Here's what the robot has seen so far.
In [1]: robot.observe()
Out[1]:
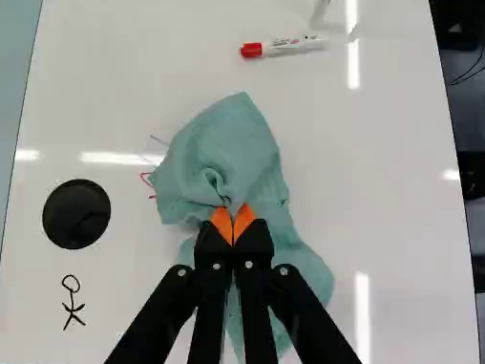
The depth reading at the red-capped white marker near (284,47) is 31.4 centimeters.
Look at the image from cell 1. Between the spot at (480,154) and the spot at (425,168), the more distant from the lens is the spot at (480,154).
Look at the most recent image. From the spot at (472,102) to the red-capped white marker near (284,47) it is 146.9 centimeters.
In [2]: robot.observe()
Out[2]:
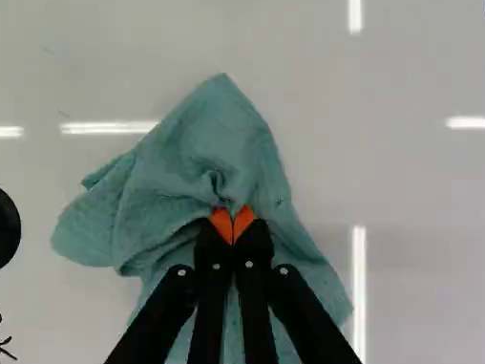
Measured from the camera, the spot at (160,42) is 20.3 centimeters away.
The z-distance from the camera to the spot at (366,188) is 21.8 centimeters.
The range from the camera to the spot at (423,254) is 22.2 centimeters.
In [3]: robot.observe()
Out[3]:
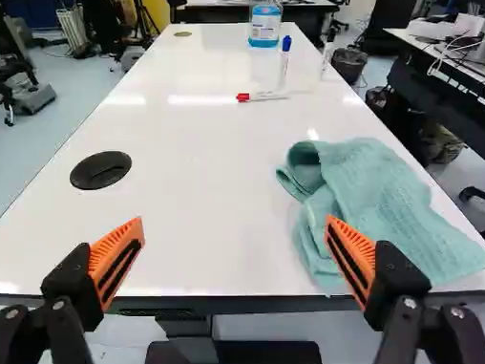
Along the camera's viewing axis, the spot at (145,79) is 58.7 centimeters out.
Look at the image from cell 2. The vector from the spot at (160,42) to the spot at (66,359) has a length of 32.1 centimeters.
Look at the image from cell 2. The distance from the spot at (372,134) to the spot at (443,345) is 21.3 centimeters.
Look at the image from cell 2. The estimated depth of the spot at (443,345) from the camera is 22.8 centimeters.
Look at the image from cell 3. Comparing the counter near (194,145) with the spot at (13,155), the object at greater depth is the spot at (13,155).
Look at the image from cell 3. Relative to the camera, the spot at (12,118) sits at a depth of 181.5 centimeters.
